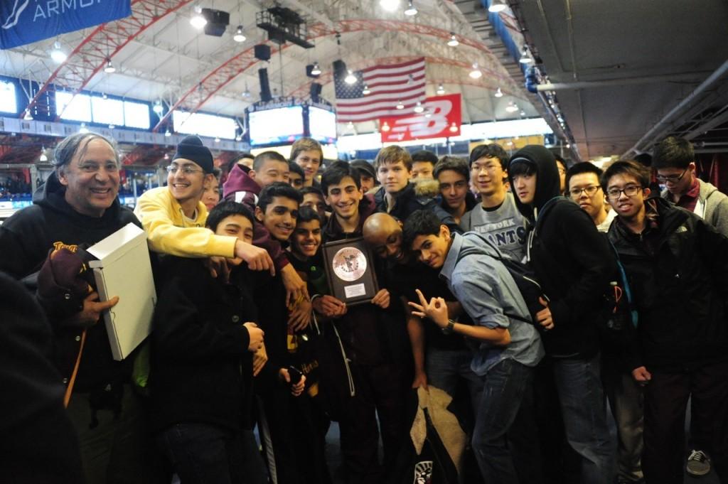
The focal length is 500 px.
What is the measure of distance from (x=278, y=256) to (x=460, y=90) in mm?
32998

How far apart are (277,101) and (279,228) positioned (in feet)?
45.8

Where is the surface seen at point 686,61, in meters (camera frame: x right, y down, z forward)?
(3.98, -2.23, 6.13)

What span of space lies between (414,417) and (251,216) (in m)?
1.54

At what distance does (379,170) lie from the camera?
3725 millimetres

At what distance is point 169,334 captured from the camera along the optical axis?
201 centimetres

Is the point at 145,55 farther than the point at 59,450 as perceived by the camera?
Yes

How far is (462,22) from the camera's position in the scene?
18531 mm

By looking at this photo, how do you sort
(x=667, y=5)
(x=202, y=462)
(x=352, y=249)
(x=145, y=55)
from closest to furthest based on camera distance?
(x=202, y=462) < (x=352, y=249) < (x=667, y=5) < (x=145, y=55)

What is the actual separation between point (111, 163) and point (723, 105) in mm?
9393

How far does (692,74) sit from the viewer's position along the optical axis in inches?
246

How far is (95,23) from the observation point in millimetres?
5016

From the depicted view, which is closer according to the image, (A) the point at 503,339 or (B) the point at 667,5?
(A) the point at 503,339

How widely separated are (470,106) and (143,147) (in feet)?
70.4

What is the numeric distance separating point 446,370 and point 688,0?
378cm

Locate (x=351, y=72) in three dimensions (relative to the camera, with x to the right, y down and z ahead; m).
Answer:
(-0.50, -6.76, 19.84)

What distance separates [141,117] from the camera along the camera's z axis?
23.9m

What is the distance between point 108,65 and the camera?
1759 cm

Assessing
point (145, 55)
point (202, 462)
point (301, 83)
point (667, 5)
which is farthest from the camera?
point (301, 83)

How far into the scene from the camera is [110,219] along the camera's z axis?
222 centimetres

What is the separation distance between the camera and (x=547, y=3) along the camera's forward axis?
4.15 meters

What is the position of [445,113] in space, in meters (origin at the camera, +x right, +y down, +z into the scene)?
(3.24, -5.12, 19.77)

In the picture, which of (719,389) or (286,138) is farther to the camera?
(286,138)
